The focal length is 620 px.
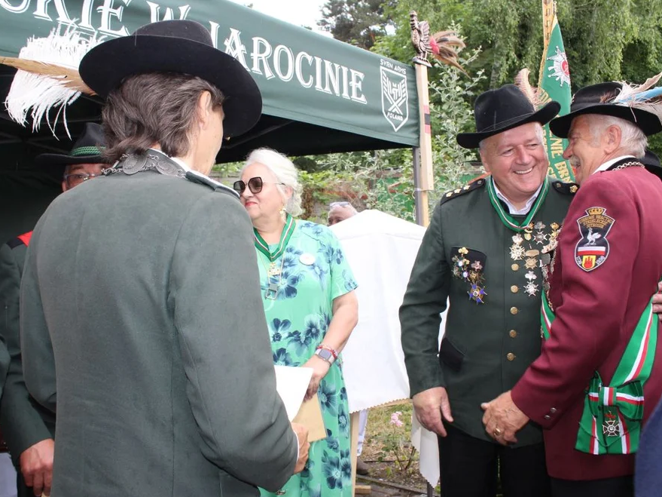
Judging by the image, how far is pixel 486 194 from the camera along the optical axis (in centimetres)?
274

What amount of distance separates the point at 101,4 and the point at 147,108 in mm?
1576

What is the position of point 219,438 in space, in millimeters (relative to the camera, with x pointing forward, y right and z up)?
(1243, -223, -379)

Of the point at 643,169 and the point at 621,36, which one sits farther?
the point at 621,36

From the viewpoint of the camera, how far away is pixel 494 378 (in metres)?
2.48

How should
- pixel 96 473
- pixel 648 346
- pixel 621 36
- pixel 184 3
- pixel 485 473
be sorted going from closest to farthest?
pixel 96 473 < pixel 648 346 < pixel 485 473 < pixel 184 3 < pixel 621 36

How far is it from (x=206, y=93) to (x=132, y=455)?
2.77 ft

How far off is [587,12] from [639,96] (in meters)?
18.6

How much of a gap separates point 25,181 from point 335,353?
157 inches

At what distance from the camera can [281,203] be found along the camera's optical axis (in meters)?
2.96

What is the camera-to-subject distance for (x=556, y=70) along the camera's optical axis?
191 inches

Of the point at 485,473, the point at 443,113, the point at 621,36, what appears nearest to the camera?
the point at 485,473

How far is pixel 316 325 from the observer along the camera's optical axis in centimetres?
273

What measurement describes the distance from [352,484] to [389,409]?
369 centimetres

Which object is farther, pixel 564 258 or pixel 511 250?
pixel 511 250

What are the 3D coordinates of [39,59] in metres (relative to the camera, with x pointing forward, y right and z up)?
(2.29, -1.09, 0.70)

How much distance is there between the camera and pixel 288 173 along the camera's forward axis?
300 centimetres

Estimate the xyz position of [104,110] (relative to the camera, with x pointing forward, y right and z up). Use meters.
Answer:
(1.56, -0.57, 0.35)

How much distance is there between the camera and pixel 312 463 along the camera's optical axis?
2639 millimetres

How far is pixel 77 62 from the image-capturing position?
2382mm

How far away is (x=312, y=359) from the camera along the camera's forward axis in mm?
2634

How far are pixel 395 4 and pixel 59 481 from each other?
28.7m

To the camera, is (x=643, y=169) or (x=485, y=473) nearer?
(x=643, y=169)
